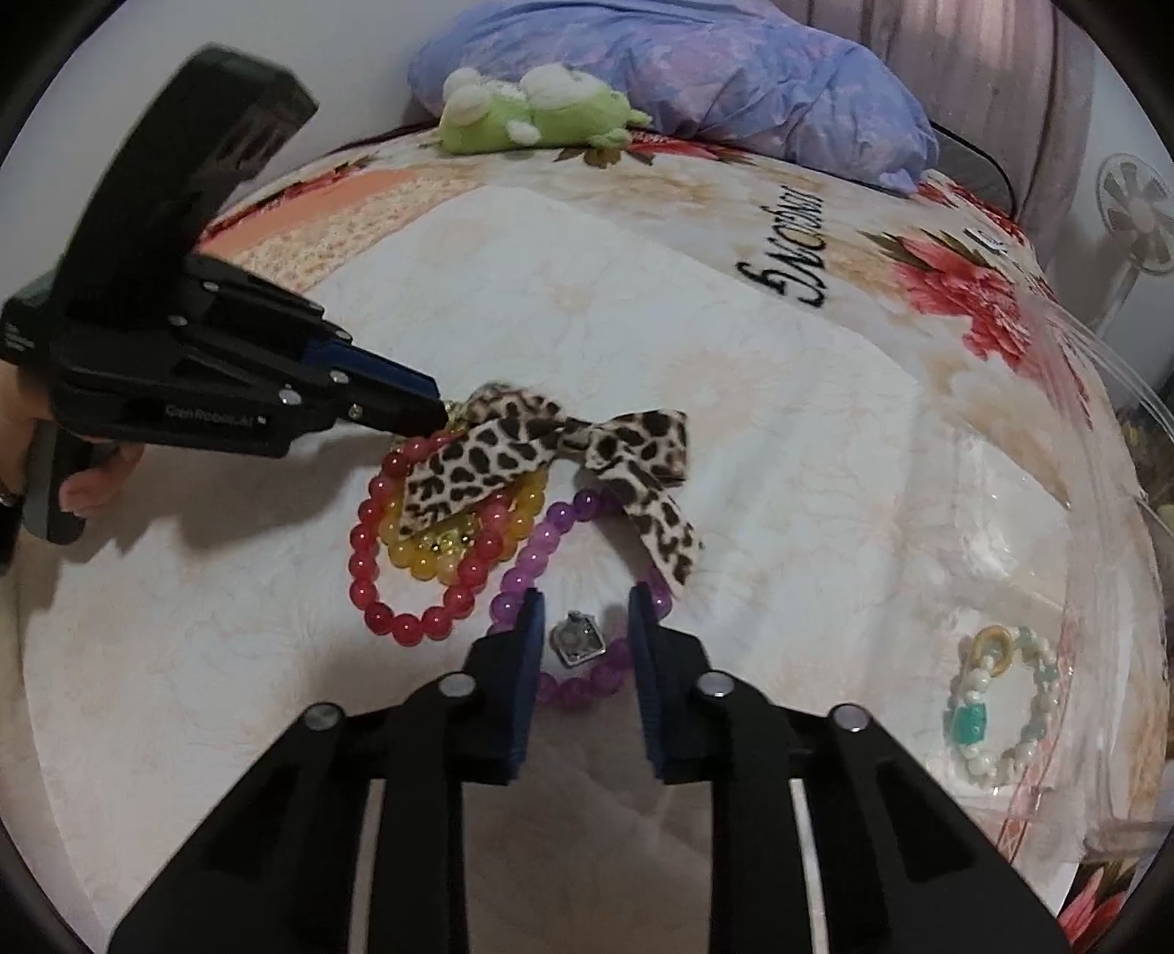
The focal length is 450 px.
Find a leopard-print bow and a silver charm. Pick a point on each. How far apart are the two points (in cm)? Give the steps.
Leopard-print bow: at (514, 448), depth ≈ 14.7 cm
Silver charm: at (580, 639), depth ≈ 12.7 cm
Offset in the image plane ≈ 6.2 cm
Depth offset = 14.7 - 12.7 = 2.0 cm
Distance = √(offset in the image plane² + depth offset²) = √(6.2² + 2.0²) = 6.5 cm
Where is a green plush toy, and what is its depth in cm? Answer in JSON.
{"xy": [529, 111], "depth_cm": 35.0}
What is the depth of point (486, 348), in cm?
19.7
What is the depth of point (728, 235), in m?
0.26
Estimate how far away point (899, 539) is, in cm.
14.2
